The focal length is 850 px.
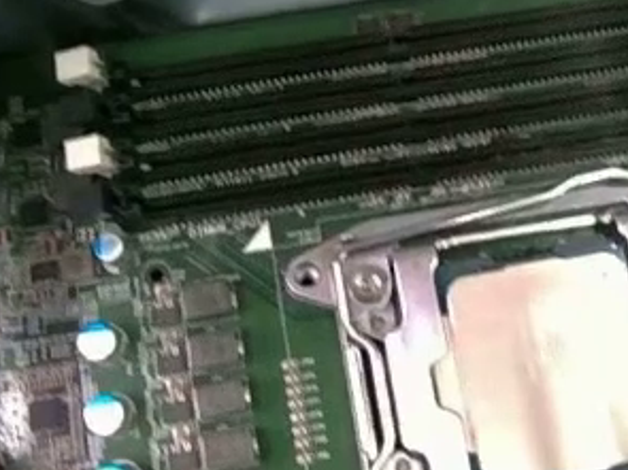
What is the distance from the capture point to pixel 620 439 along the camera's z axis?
0.168m

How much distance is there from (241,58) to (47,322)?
0.239ft

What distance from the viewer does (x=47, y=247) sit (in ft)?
0.612

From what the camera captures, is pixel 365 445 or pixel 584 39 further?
pixel 584 39

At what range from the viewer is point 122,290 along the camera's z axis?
0.185 metres

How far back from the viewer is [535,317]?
6.86 inches

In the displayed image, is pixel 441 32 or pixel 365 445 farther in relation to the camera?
pixel 441 32

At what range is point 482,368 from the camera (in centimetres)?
17.3

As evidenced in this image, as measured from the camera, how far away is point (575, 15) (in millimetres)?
196

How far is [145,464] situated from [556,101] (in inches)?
4.74

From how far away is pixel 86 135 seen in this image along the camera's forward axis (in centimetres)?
17.8

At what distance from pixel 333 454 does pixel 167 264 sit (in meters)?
0.054

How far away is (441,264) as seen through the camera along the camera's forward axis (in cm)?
18.0

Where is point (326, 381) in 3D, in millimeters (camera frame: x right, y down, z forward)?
(3, 31, 180)

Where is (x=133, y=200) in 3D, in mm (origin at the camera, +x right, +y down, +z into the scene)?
(-38, -7, 179)

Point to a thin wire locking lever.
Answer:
[577, 186]

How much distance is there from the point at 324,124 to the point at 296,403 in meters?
0.062
